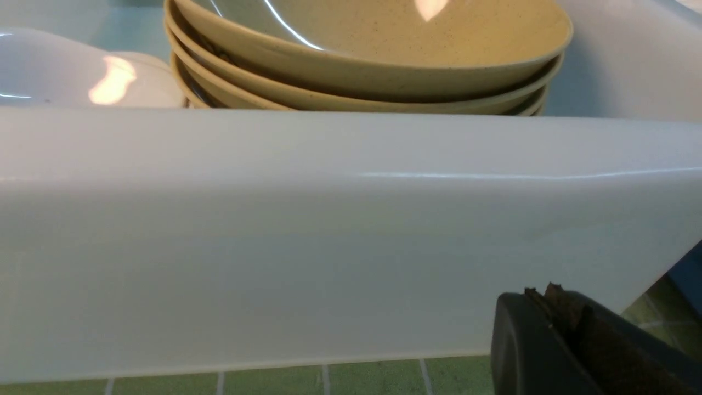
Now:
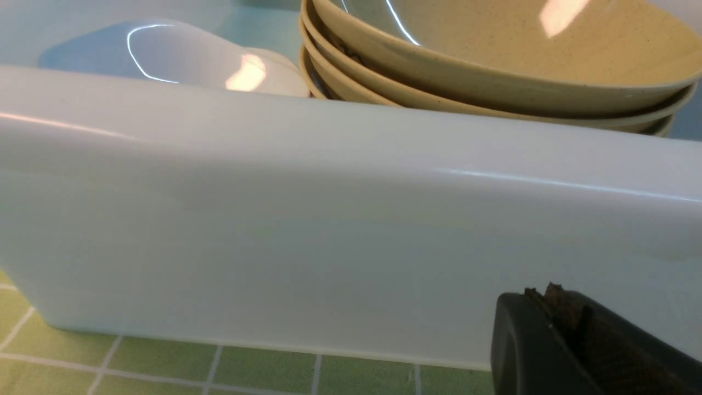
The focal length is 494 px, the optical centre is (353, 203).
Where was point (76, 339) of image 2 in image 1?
out of view
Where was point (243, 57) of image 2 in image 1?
[110, 63]
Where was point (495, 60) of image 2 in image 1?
[381, 46]
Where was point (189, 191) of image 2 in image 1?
[11, 227]
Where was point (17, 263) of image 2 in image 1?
out of view
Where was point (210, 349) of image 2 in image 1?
[100, 384]
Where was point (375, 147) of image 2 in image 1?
[218, 156]
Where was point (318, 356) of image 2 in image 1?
[220, 374]
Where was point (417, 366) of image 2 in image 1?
[325, 367]
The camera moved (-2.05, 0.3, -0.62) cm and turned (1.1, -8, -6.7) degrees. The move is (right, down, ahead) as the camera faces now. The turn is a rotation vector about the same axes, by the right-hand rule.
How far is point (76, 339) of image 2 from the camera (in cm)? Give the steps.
Match in image 1: out of view, so can't triangulate
Depth by eye ≈ 23.7 cm
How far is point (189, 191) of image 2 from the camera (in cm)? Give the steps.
Match in image 1: (11, 227)
Lens distortion: small
Corrected for the turn = (11, 227) rotated by (-1.1, 8, 6.7) degrees = (103, 201)
Parallax in x = 103 − 189 = -86 px
Pixels from centre = 103 − 353 = -250 px
Depth = (focal length × move right − pixels from centre × move ahead) ÷ parallax = (494 × (-2.05) − (-250) × (-0.62)) ÷ (-86) = (-1012.7 − 155) ÷ (-86) = -1167.7 ÷ (-86) = 13.6 cm
